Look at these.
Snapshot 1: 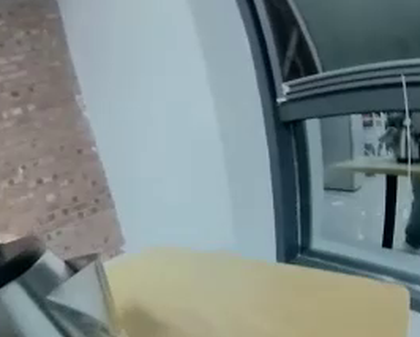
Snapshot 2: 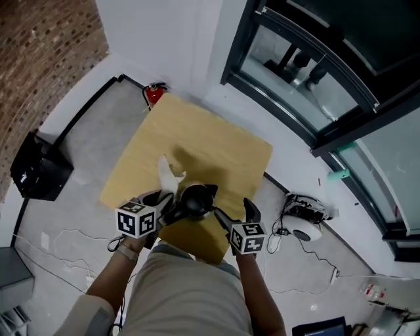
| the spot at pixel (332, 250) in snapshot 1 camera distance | 104.9 cm |
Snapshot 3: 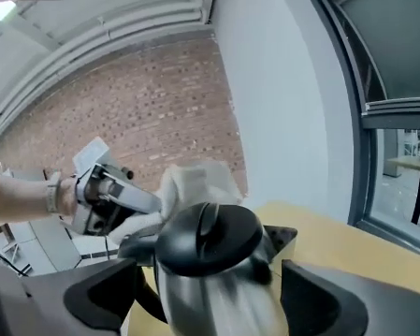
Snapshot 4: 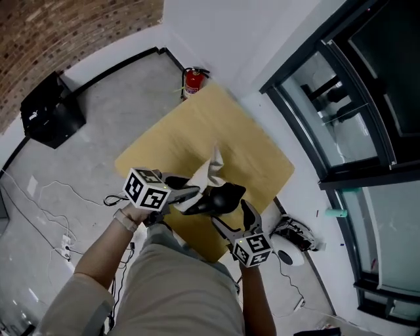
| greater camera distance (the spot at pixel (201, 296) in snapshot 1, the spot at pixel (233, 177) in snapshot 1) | the spot at pixel (233, 177) in snapshot 1 |
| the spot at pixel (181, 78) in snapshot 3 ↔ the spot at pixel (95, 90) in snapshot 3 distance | 103.0 cm |
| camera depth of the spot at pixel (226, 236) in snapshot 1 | 82.1 cm |
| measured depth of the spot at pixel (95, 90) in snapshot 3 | 133.8 cm |
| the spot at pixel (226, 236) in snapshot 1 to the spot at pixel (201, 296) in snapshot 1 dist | 46.7 cm |
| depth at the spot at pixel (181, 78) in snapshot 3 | 148.7 cm |
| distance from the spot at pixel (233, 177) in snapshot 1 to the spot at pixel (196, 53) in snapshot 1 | 40.0 cm |
